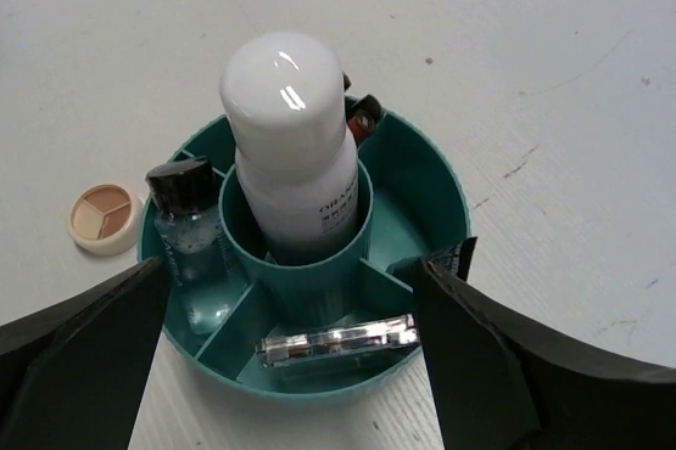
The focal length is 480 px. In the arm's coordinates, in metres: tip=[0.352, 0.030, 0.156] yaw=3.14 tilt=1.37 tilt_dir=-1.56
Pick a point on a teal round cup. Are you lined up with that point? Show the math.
Teal round cup: pixel (313, 296)
Where the gripper would land if it went straight down: (311, 361)
Gap right in the picture ≈ 0.005 m
Gap up in the picture ≈ 0.011 m
Picture right, in the arm's axes = (cos(yaw), sin(yaw)) = (cos(3.14), sin(3.14)) = (-1.000, 0.002)
Picture up, in the arm's axes = (-sin(yaw), cos(yaw)) = (-0.002, -1.000)
Move = gap right * picture right + gap up * picture up = 0.005 * (-1.000, 0.002) + 0.011 * (-0.002, -1.000) = (-0.005, -0.011) m
Target = tip + move = (0.352, 0.030) + (-0.005, -0.011) = (0.347, 0.019) m
Distance to move = sqrt((-0.005)^2 + (-0.011)^2) = 0.012 m
Lined up (within 0.02 m)? 0.012 < 0.02, so yes
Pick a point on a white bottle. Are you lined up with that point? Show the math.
White bottle: pixel (280, 84)
Where the gripper would land if it went straight down: (311, 361)
Gap right in the picture ≈ 0.001 m
Gap up in the picture ≈ 0.038 m
Picture right, in the arm's axes = (cos(yaw), sin(yaw)) = (cos(3.14), sin(3.14)) = (-1.000, 0.002)
Picture up, in the arm's axes = (-sin(yaw), cos(yaw)) = (-0.002, -1.000)
Move = gap right * picture right + gap up * picture up = 0.001 * (-1.000, 0.002) + 0.038 * (-0.002, -1.000) = (-0.001, -0.038) m
Target = tip + move = (0.352, 0.030) + (-0.001, -0.038) = (0.351, -0.008) m
Distance to move = sqrt((-0.001)^2 + (-0.038)^2) = 0.038 m
Lined up (within 0.02 m)? 0.038 >= 0.02, so no
